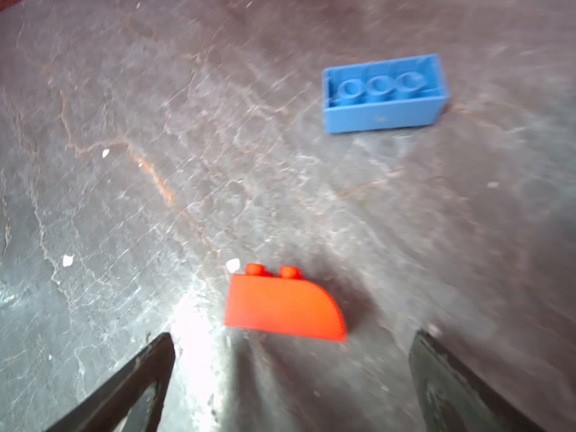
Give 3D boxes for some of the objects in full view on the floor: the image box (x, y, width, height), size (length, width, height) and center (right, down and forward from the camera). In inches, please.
blue toy brick: [323, 54, 126, 79], [2.6, 1.3, 1.0], [2.2, -2.6, 5.8] in

